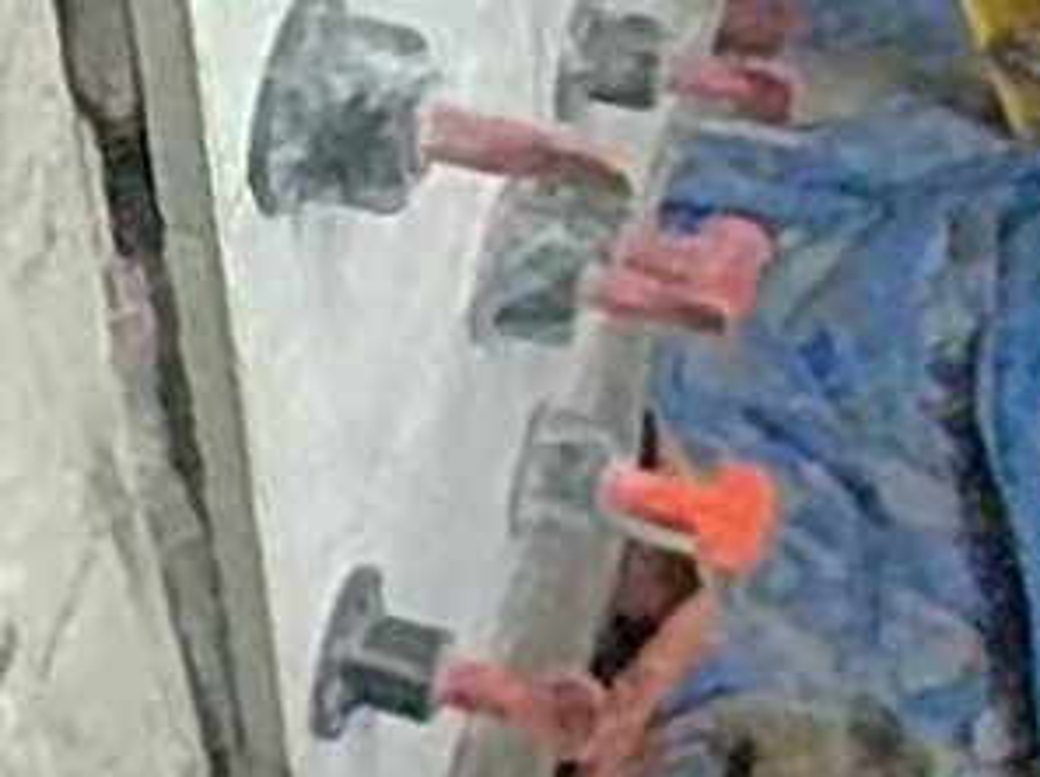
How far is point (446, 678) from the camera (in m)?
0.465
